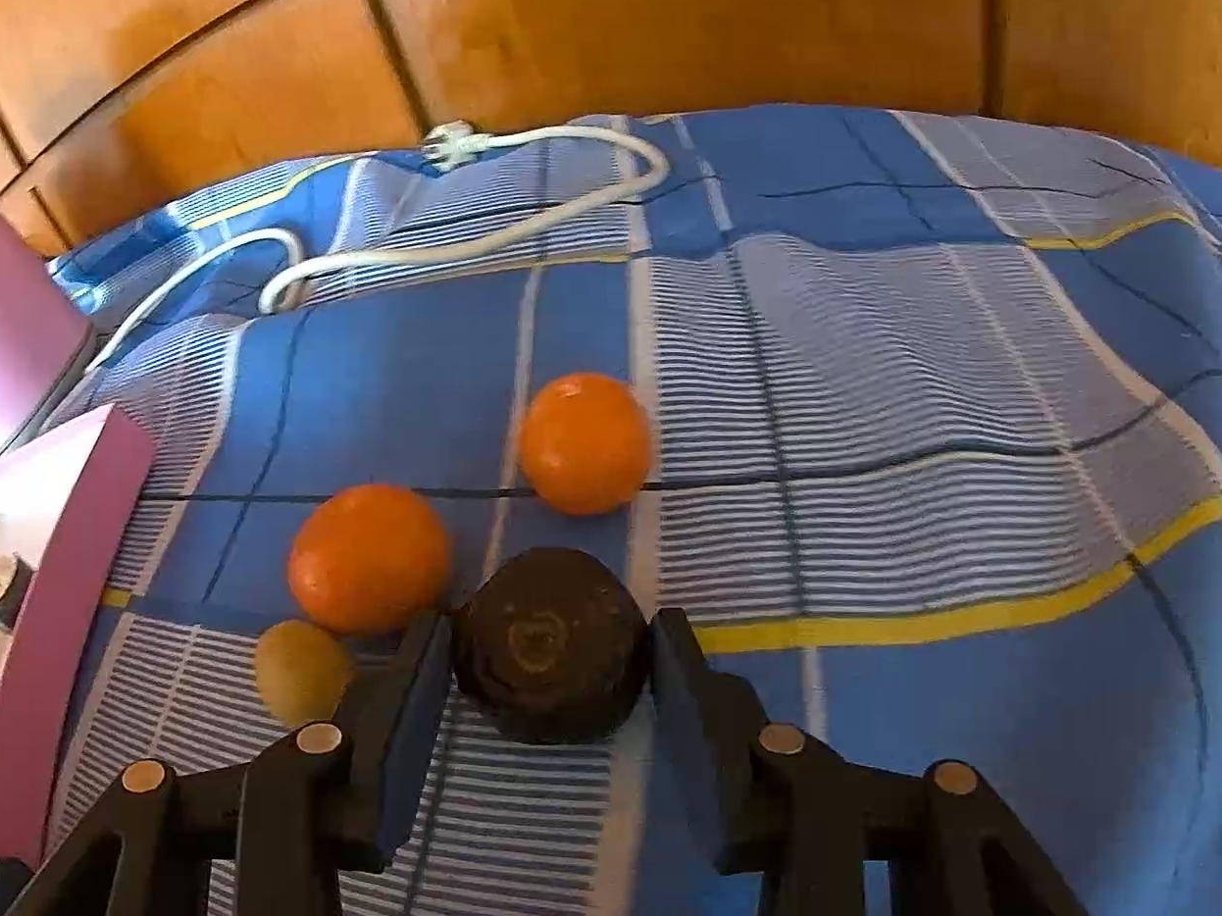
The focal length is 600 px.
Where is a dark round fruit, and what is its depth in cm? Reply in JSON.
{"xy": [552, 637], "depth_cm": 10.4}
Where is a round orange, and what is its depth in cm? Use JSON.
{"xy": [373, 554], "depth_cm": 13.3}
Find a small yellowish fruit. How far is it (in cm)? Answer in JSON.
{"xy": [302, 665], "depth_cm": 12.6}
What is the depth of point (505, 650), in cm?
10.5
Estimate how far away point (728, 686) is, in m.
0.092
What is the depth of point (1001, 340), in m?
0.160
